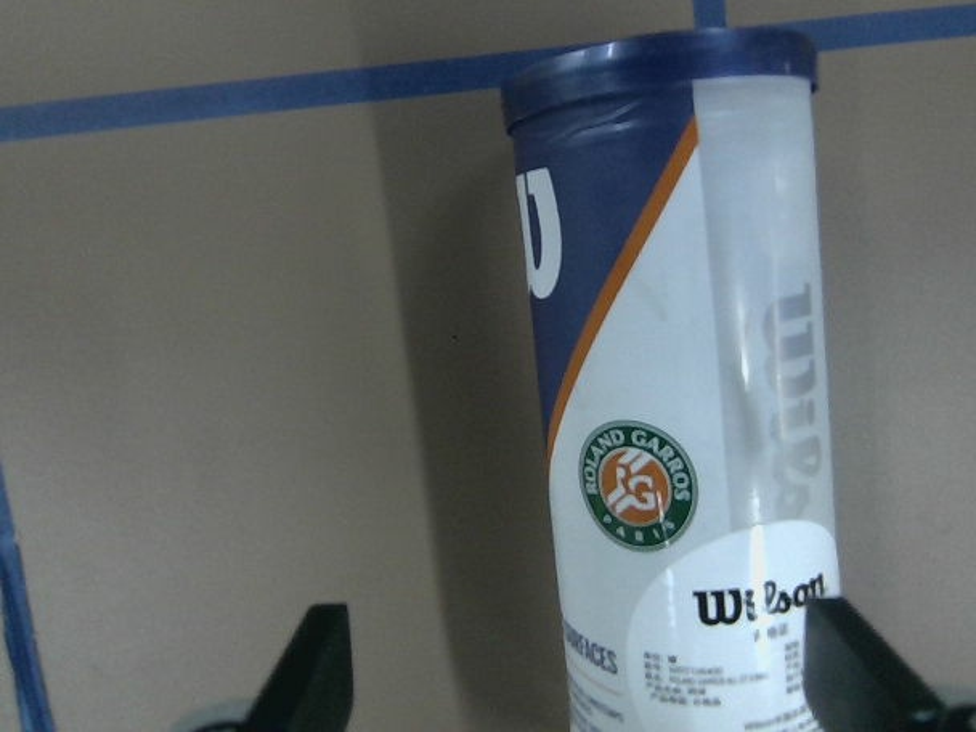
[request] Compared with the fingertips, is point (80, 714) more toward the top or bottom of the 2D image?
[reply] bottom
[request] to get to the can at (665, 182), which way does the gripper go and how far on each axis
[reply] 2.0 cm right, 9.3 cm up and 0.9 cm forward
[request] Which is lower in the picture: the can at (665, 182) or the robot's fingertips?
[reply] the robot's fingertips
